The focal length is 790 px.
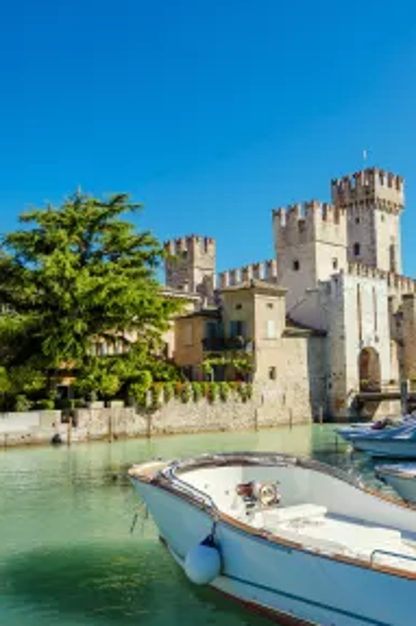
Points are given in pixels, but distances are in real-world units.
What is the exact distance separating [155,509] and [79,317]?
2720 cm

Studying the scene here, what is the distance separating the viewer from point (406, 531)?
32.2ft

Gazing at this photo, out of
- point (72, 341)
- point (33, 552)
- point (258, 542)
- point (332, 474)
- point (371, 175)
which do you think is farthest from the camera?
point (371, 175)

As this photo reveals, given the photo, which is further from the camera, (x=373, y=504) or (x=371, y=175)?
(x=371, y=175)

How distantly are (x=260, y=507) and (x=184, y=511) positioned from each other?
1.38 m

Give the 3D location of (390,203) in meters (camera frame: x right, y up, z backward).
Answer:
(15.49, 9.18, -65.64)

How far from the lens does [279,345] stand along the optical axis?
174 ft

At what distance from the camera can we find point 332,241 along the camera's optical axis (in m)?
61.9

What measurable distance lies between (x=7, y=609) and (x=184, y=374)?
41641 millimetres

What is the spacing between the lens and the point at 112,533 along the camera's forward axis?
49.7 feet

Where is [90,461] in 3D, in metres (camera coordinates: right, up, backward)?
(-4.14, -5.31, -29.02)

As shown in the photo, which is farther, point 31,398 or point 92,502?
point 31,398

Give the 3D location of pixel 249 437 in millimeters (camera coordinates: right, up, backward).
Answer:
(2326, -6753, -43132)

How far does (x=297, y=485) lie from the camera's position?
1155 cm

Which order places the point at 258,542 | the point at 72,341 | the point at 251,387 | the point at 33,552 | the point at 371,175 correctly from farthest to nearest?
the point at 371,175
the point at 251,387
the point at 72,341
the point at 33,552
the point at 258,542

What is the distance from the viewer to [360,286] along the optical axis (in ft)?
190

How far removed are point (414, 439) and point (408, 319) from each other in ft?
127

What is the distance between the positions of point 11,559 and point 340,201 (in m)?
56.8

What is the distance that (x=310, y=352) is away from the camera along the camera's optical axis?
55409 millimetres

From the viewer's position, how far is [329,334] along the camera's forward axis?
56.2 metres

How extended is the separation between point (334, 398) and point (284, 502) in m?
45.0

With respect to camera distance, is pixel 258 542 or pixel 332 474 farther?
pixel 332 474

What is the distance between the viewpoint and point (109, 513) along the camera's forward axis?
17285 mm
